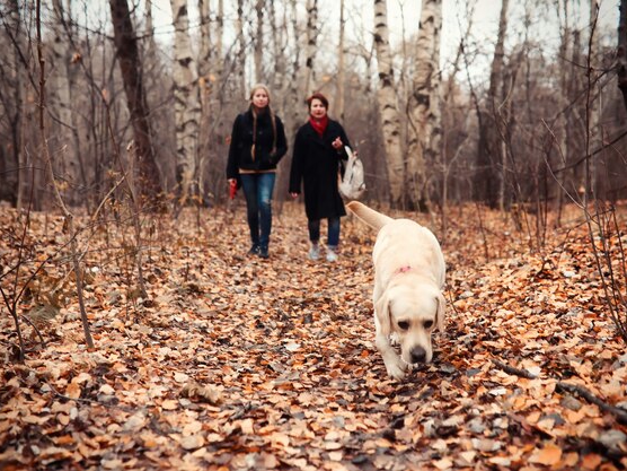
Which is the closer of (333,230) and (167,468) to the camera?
(167,468)

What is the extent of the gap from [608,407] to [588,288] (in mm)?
2262

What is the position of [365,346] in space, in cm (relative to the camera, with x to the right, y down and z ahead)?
(47, 98, 416)

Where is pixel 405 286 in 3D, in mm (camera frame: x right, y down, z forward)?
(662, 365, 3366)

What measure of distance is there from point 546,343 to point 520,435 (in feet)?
4.04

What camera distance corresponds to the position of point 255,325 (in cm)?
467

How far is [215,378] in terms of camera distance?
3412mm

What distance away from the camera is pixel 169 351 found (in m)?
3.76

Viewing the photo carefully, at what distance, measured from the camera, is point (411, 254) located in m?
3.85

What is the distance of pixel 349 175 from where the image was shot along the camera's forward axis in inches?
275

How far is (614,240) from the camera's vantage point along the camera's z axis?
18.2ft

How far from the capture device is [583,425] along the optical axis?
2307 millimetres

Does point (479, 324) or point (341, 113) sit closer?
point (479, 324)

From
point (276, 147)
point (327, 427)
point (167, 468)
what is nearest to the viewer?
point (167, 468)

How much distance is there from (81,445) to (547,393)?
8.34 feet

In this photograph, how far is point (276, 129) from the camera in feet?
23.0

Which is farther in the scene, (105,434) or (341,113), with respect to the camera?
(341,113)

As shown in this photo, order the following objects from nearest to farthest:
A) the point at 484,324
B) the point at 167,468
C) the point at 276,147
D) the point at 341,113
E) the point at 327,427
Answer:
the point at 167,468 < the point at 327,427 < the point at 484,324 < the point at 276,147 < the point at 341,113

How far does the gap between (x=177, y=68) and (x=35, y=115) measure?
296cm

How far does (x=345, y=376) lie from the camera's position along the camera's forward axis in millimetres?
3574

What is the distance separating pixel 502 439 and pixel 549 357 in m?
1.03

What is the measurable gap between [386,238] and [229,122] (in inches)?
525

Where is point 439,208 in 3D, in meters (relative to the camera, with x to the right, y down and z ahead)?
(2.64, -0.57, 9.80)
